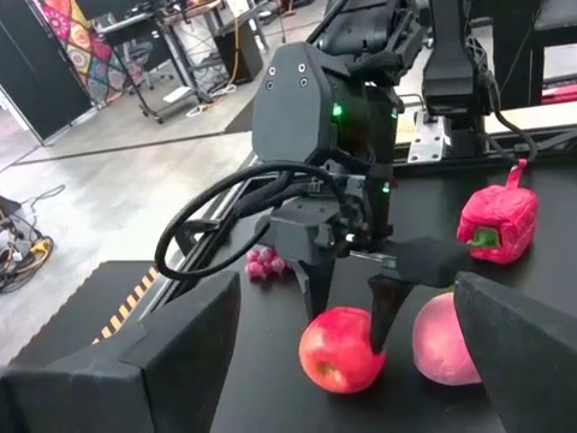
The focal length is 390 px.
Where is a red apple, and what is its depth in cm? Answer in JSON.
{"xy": [340, 362], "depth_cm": 33.2}
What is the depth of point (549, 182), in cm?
49.4
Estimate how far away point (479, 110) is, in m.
0.505
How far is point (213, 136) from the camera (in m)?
3.261
